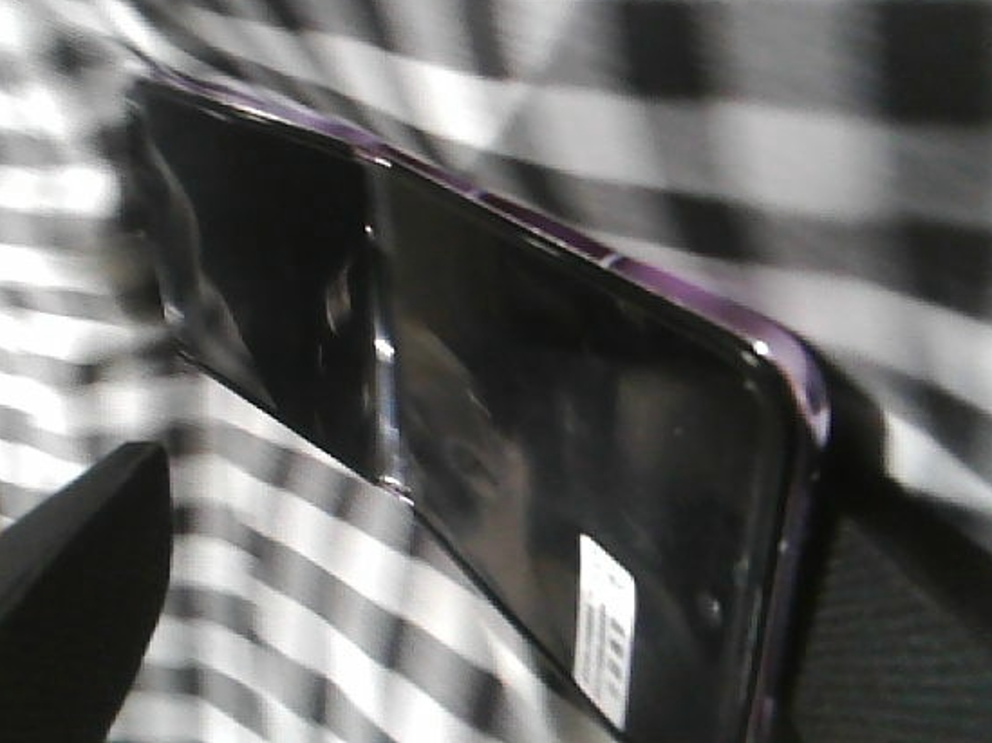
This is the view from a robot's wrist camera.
From the tips of the fingers, how far is it to the phone at (477, 420), in inches?
0.5in
